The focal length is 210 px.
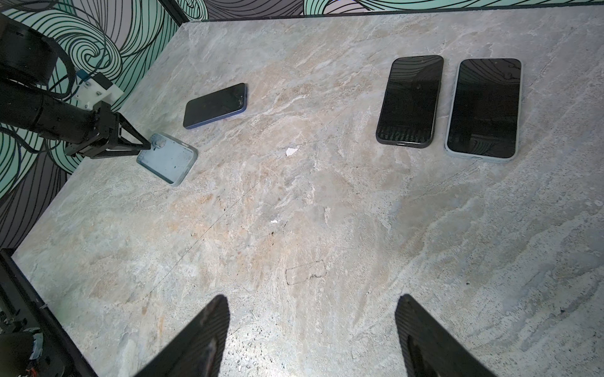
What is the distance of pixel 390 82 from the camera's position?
1.102 ft

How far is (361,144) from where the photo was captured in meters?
0.320

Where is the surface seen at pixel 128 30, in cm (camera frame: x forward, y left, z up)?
(59.7, 51.3, 40.8)

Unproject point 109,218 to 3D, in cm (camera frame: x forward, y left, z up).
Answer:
(42.8, 40.6, -6.2)

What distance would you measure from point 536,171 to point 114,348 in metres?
0.606

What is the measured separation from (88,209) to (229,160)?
34.9 cm

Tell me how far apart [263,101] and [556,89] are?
1.424 ft

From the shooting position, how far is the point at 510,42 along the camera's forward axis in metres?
0.312

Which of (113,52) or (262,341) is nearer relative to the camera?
(262,341)

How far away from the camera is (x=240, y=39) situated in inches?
20.91

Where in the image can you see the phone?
(215,105)

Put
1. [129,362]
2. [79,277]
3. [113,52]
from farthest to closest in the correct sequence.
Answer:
[113,52] → [79,277] → [129,362]

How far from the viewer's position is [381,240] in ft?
0.863

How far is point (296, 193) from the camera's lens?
322 millimetres

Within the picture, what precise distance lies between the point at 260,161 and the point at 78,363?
1.314 ft

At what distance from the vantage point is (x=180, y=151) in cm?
43.6

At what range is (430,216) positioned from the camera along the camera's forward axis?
25.7cm

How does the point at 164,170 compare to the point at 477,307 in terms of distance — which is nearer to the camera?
the point at 477,307
